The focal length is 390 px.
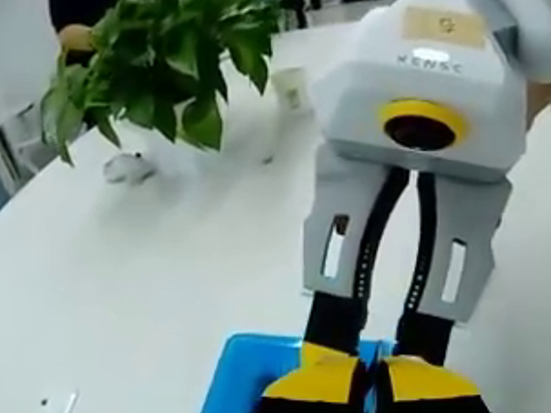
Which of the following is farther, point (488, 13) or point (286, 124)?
point (286, 124)

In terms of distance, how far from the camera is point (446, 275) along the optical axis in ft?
0.453

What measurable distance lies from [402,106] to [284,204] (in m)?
0.394

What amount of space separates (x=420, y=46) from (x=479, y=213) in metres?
0.078

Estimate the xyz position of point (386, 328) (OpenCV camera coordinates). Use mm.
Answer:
(90, 105, 304)

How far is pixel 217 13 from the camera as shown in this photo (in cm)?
46.6

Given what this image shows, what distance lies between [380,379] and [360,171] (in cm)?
8.5

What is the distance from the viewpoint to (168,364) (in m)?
0.332

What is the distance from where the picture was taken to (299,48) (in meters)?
1.239

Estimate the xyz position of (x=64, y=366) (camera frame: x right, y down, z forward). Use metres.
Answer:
(-0.244, 0.174, 0.354)

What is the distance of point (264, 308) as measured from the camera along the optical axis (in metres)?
0.362

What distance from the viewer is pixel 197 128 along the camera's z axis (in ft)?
1.654

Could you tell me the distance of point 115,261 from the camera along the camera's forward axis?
19.21 inches

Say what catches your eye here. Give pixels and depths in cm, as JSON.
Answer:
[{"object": "container", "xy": [242, 382], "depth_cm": 27.3}]

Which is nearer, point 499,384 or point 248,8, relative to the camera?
point 499,384

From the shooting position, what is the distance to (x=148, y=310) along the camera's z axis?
1.308 ft

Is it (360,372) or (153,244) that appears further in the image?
(153,244)

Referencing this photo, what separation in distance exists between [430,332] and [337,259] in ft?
0.158
